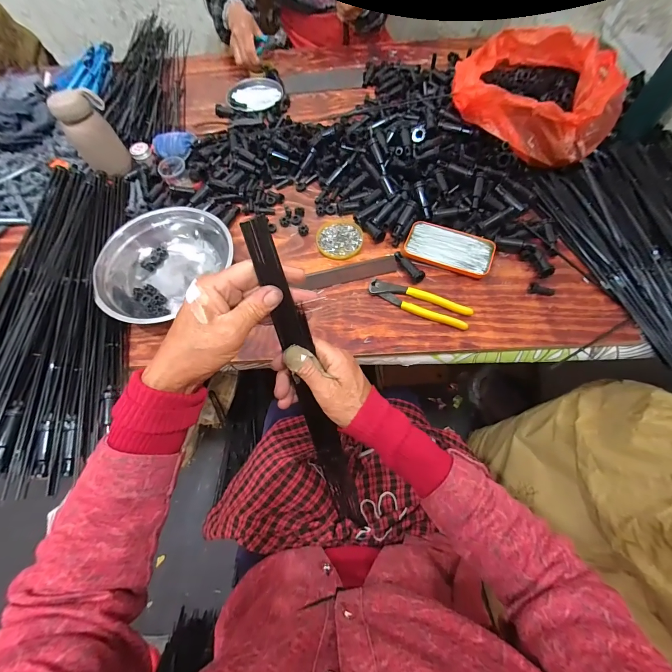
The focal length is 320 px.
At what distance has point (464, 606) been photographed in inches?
15.60

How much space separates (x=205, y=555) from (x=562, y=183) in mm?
1373

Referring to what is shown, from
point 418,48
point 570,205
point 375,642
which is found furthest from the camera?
point 418,48

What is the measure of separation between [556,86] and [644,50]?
0.292m

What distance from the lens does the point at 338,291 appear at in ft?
1.753

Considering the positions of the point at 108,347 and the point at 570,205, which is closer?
the point at 108,347

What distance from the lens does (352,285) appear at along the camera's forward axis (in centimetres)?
54.2

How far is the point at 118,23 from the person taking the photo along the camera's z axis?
1454 millimetres

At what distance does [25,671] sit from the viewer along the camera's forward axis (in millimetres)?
194

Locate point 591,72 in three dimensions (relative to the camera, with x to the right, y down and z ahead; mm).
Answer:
(447, -461, 552)

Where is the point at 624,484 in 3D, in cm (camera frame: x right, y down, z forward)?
(44.8, 23.1, 49.0)

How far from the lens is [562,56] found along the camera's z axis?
58.4 centimetres

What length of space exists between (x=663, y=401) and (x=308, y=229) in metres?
0.636

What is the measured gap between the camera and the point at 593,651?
212mm

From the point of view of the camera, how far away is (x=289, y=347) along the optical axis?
12.50 inches

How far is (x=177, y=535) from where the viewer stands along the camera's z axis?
1047mm

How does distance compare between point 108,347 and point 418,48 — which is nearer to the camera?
point 108,347

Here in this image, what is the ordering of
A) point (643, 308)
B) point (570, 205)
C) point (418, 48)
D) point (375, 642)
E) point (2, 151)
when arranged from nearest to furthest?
point (375, 642), point (643, 308), point (570, 205), point (2, 151), point (418, 48)

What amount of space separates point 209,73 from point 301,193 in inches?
21.63

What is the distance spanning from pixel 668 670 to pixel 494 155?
66.6 centimetres

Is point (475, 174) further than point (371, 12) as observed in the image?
No

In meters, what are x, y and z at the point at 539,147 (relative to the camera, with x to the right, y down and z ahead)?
(0.364, -0.339, 0.565)

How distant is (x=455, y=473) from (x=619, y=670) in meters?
0.146
